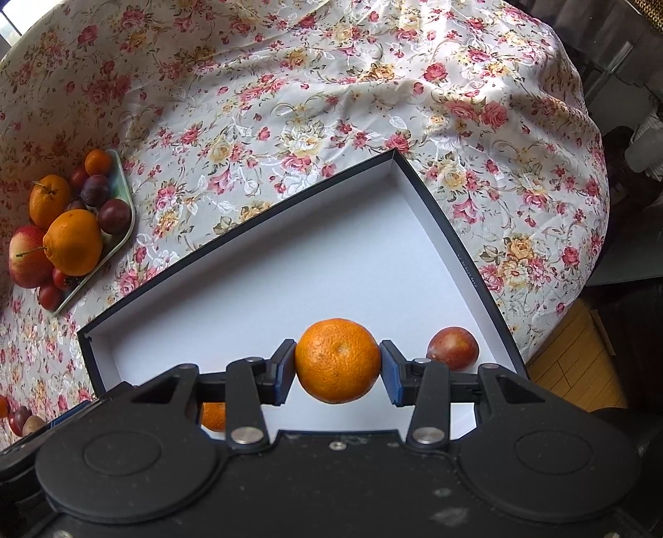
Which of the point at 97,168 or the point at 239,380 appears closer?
the point at 239,380

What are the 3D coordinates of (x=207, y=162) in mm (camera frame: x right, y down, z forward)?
(-133, -110, 277)

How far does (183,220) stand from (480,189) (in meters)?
0.28

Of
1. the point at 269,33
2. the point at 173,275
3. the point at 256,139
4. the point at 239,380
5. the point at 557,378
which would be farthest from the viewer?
the point at 557,378

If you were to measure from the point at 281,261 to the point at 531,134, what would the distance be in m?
0.26

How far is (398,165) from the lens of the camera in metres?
0.23

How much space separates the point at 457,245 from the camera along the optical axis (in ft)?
0.69

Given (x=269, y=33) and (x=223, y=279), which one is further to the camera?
(x=269, y=33)

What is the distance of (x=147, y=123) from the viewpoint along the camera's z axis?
0.964ft

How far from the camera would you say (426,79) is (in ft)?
0.89

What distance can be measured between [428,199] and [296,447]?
20.1 centimetres

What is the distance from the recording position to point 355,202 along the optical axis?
0.845 feet

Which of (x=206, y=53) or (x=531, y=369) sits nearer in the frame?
(x=206, y=53)

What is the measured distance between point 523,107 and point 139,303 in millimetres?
396

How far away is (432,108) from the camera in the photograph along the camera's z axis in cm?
26.7

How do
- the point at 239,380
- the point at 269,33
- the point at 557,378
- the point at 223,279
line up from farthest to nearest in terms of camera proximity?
1. the point at 557,378
2. the point at 269,33
3. the point at 223,279
4. the point at 239,380

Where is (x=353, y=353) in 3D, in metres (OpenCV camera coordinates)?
(0.005, 0.031, 0.115)

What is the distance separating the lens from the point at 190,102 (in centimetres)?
30.7

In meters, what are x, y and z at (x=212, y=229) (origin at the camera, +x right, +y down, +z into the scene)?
(-0.116, -0.039, 0.263)

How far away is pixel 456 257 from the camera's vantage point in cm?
22.1

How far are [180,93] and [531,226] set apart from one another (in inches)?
16.82

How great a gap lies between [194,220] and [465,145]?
0.27m

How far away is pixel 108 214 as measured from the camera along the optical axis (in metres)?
0.24
